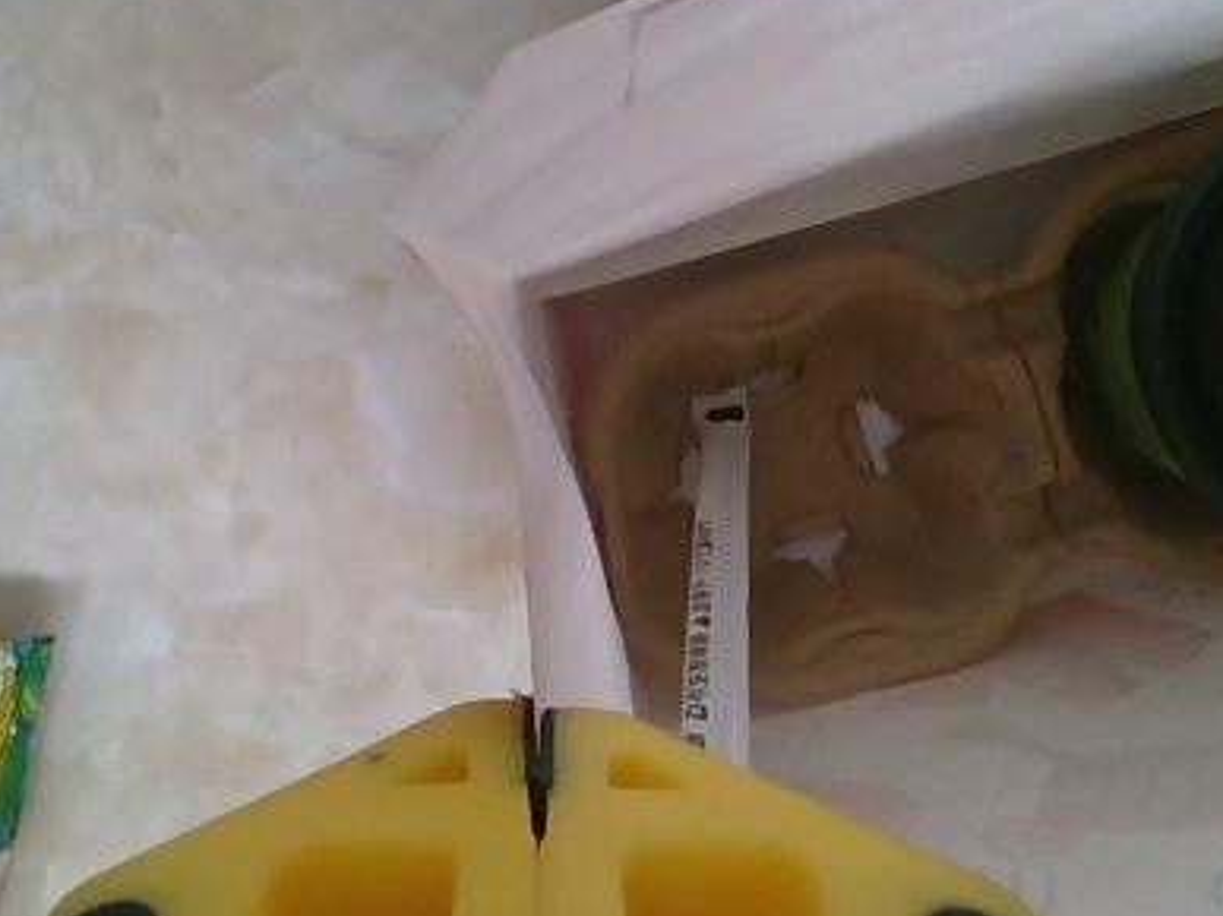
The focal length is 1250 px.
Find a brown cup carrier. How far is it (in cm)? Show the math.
Location: (1000, 484)
Edges: (910, 253), (1019, 612)
Size in the image = √((1019 - 910)² + (612 - 253)²) = 375 px
Actual size ≈ 8.3 cm
Distance from the camera = focal length × actual size / size in the image = 1250 × 8.3 / 375 = 27.7 cm
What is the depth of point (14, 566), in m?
0.37
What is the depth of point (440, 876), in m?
0.07
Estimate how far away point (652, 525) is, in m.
0.30
